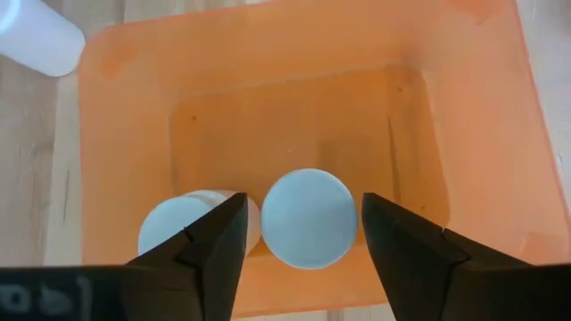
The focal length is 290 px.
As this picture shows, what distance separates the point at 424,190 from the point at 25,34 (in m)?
0.246

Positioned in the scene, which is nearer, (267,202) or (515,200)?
(267,202)

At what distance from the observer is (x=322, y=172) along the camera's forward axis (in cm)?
11.0

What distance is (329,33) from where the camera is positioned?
19.2cm

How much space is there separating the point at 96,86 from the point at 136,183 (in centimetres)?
7.4

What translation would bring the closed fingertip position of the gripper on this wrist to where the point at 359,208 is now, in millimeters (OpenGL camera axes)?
(35, -10, -64)

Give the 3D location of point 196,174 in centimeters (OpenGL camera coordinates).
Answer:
(-5.5, -0.9, -18.5)

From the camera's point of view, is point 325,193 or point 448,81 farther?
point 448,81

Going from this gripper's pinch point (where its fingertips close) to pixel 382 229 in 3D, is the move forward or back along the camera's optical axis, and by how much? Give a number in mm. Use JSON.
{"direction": "back", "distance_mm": 21}

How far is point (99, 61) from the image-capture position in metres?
0.131

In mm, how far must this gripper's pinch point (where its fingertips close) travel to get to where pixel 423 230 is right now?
43

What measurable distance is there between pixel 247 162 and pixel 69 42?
0.141 meters

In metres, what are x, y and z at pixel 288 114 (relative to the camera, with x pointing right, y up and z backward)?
(0.003, 0.029, -0.186)

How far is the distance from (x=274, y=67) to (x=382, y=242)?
13.9 cm

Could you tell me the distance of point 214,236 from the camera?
72 millimetres

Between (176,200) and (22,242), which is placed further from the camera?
(22,242)

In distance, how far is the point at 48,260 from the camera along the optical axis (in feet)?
0.608

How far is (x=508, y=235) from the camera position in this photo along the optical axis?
6.58 inches

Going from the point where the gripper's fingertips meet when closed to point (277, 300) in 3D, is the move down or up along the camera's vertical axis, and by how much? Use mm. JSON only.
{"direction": "down", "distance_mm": 65}

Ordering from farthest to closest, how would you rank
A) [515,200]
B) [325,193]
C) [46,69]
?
[46,69] > [515,200] > [325,193]

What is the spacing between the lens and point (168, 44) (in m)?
0.142

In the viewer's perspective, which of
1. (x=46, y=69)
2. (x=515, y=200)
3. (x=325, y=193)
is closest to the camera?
(x=325, y=193)

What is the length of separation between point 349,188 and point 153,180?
0.124 m

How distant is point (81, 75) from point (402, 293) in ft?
0.763

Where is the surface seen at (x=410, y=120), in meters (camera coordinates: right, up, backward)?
(0.079, 0.024, -0.180)

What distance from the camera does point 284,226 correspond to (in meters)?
0.107

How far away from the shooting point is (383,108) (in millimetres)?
182
